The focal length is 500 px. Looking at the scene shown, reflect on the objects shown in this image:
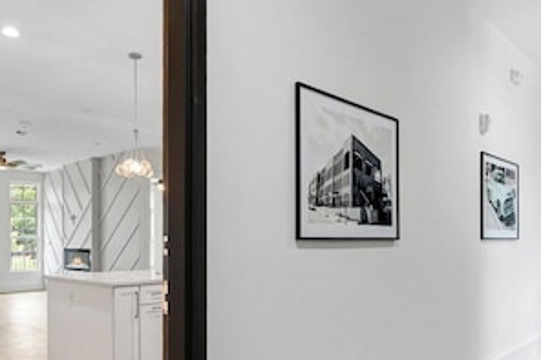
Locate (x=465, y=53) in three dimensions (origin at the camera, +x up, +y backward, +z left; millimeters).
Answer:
(866, -3792, -1368)

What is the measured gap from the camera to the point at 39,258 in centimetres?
1204

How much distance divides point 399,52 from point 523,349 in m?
3.06

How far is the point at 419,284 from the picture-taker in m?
3.03

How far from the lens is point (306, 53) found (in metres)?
2.31

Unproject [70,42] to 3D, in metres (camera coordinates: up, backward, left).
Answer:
(1.16, -4.42, 1.75)

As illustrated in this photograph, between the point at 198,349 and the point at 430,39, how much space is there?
256 cm

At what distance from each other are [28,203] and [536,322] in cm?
1118

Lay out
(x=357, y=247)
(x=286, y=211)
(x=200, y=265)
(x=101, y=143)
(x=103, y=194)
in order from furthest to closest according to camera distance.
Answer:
(x=103, y=194) > (x=101, y=143) > (x=357, y=247) > (x=286, y=211) > (x=200, y=265)

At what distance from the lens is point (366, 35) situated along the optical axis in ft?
8.98

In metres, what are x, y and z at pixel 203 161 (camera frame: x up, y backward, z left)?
(0.06, -1.77, 0.24)

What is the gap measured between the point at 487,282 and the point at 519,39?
215cm

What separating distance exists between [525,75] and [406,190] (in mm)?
2711

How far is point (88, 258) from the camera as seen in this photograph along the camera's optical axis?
10674mm

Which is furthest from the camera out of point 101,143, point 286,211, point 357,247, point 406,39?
point 101,143

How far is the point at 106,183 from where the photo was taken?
10.5m

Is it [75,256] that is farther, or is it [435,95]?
[75,256]

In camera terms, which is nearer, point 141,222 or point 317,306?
point 317,306

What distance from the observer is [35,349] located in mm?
5090

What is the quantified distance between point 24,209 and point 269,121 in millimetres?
11556

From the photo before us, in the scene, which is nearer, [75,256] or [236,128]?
[236,128]

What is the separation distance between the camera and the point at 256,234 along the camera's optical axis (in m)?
1.97

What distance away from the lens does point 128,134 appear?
820 centimetres
